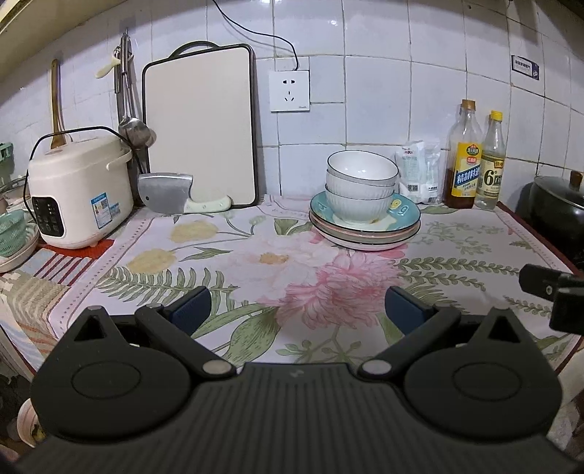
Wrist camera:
<question>What's the depth to the rice cooker (cm)? A rough figure will do. Spell it out.</question>
<answer>Thirty-nine centimetres</answer>
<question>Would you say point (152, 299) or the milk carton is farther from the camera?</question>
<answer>No milk carton in view</answer>
<question>Where in the image can you see the cleaver?</question>
<answer>(175, 193)</answer>
<question>From the camera, how far is point (61, 232) (cm)? A rough figure will do. Spell it out.</question>
<answer>Thirty-nine centimetres</answer>
<question>In the actual world, point (115, 164) is how far from point (166, 196) (cm)? A rough figure will do. Spell it out.</question>
<answer>Fifteen centimetres</answer>
<question>Give the pixel coordinates of the cutting board.</question>
<answer>(199, 128)</answer>
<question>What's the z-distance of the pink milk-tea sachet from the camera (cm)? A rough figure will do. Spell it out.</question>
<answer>Not visible</answer>
